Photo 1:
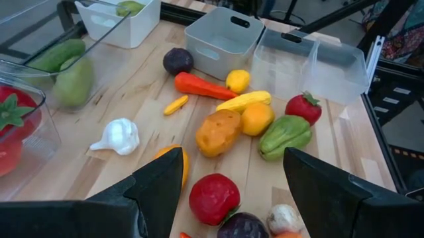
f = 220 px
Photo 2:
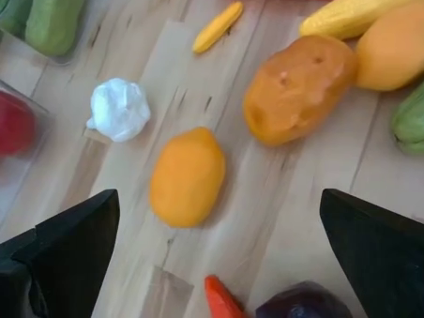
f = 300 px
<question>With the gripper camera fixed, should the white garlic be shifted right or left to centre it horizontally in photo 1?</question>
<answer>right</answer>
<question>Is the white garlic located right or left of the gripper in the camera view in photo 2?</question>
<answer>left</answer>
